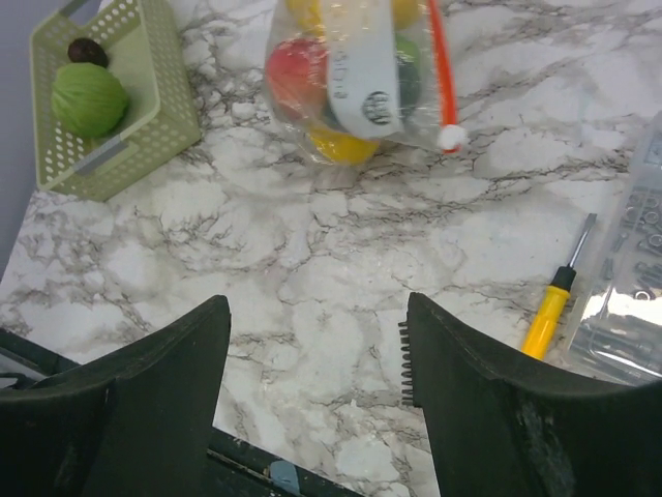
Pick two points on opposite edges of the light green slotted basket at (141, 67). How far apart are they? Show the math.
Real span: about 22.4 cm
Edge pixels: (33, 103), (191, 95)
Span in pixels = sqrt((191 - 33)^2 + (103 - 95)^2) = 158 px
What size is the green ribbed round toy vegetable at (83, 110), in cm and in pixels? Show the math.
Real span: about 9.6 cm
Edge pixels: (74, 133), (100, 68)
Span in pixels = sqrt((100 - 74)^2 + (133 - 68)^2) = 70 px
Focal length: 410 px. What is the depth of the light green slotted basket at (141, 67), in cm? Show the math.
Depth = focal length * real span / span in pixels = 410 * 22.4 / 158 = 58.1 cm
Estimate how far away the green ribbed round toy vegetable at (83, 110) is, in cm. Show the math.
Depth = focal length * real span / span in pixels = 410 * 9.6 / 70 = 56.2 cm
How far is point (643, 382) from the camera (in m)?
0.287
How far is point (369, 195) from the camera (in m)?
0.419
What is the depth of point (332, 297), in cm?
41.0
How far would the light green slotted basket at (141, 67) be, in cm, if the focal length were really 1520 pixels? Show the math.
Depth = focal length * real span / span in pixels = 1520 * 22.4 / 158 = 215.5 cm
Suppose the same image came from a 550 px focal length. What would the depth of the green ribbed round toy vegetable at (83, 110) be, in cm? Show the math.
Depth = focal length * real span / span in pixels = 550 * 9.6 / 70 = 75.4 cm
